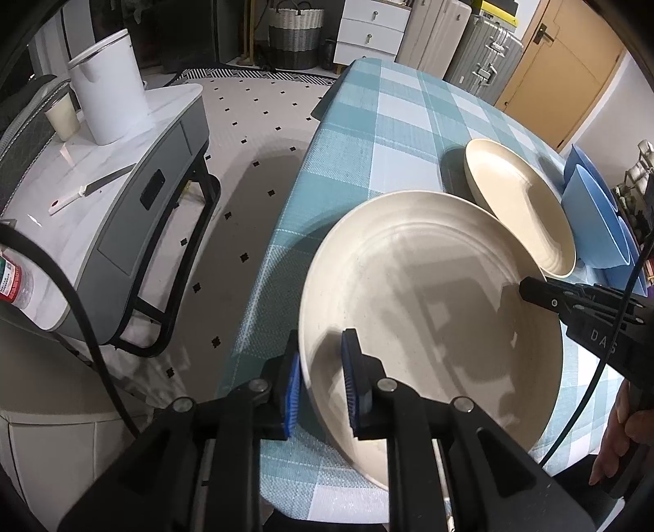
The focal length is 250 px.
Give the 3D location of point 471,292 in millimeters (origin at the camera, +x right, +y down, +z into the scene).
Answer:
(108, 15, 162)

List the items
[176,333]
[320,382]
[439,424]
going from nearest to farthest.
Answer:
[439,424], [320,382], [176,333]

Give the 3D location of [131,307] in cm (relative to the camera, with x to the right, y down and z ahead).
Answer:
(-35.2, 6.4, 35.7)

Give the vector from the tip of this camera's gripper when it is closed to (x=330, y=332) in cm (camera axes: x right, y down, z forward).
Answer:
(0.3, -0.4, -0.4)

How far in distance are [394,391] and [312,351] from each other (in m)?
0.049

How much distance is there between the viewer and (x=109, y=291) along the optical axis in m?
0.290

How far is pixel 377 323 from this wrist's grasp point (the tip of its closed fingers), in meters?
0.034

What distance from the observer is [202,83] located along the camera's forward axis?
1.021m

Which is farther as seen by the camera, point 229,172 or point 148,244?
point 229,172

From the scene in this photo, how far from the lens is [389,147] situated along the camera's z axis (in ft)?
0.769

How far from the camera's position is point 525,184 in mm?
255

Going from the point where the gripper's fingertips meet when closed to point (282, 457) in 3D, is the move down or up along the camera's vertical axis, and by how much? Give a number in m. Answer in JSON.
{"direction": "down", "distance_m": 0.073}

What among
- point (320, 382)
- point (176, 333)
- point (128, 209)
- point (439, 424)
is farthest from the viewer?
point (176, 333)

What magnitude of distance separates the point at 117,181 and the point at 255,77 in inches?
48.94

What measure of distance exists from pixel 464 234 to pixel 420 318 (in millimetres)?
81

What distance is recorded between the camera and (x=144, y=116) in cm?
34.2

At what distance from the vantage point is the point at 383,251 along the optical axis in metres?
0.162

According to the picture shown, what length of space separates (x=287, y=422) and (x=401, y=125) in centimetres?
31.3

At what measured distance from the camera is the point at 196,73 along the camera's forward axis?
42.33 inches

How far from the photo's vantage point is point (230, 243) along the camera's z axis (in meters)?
0.643

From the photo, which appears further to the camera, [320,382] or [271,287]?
[271,287]

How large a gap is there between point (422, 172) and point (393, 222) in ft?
0.334

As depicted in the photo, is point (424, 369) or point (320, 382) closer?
point (320, 382)

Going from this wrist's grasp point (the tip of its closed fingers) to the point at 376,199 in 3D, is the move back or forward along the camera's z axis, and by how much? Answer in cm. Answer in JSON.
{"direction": "forward", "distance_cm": 2.2}

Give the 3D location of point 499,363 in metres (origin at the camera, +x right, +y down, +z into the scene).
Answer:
(0.128, 0.067, 0.144)

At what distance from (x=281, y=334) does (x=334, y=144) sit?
0.181 m

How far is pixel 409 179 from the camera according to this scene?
21.8 cm
